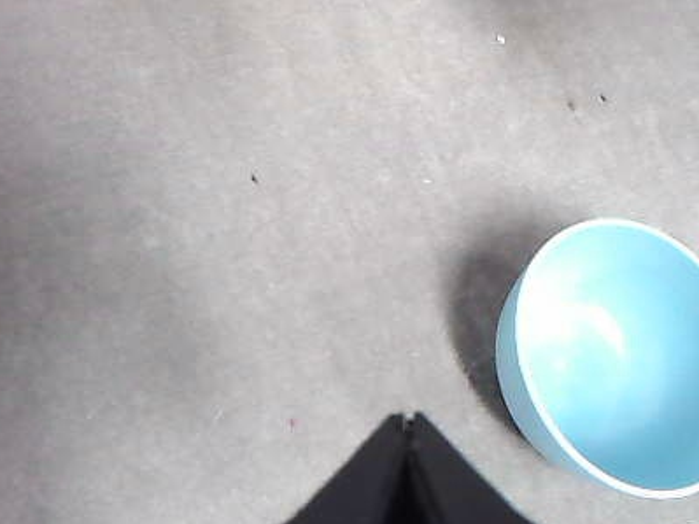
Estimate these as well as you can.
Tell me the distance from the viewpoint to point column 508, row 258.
Estimated at 0.393m.
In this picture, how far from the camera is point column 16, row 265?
The depth is 0.322m.
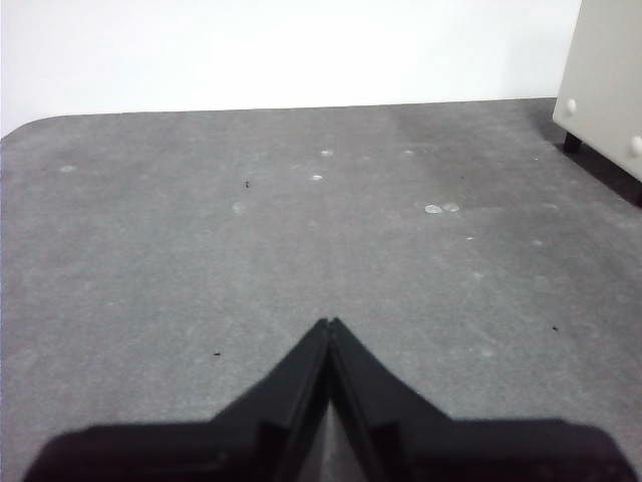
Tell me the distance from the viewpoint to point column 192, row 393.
Estimated at 0.263m.
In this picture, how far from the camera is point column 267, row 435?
The depth is 0.060m.
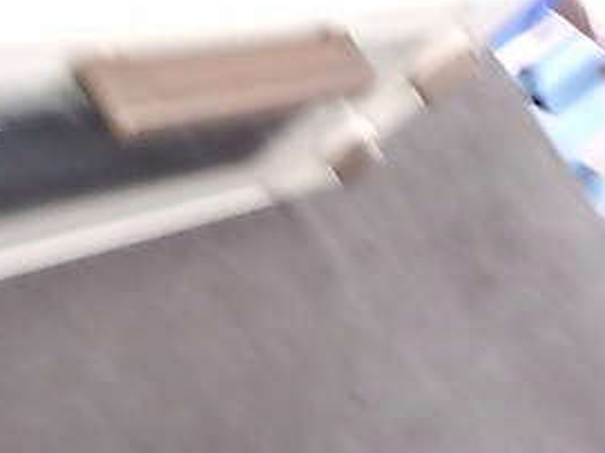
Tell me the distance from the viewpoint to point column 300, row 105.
Estimated at 0.385m.
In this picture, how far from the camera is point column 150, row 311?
The depth is 0.533m.
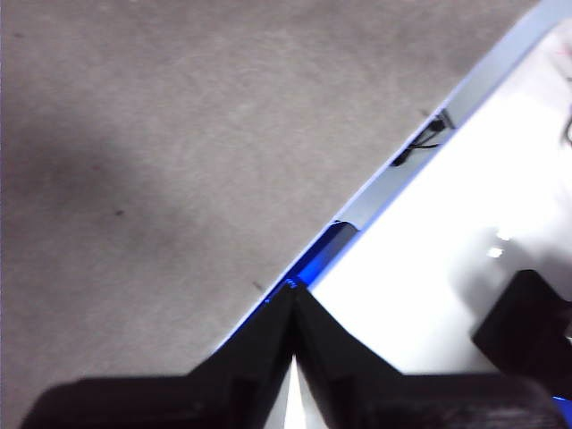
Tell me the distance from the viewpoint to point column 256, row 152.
Estimated at 0.320m.
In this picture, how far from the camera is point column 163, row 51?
The depth is 0.316m.
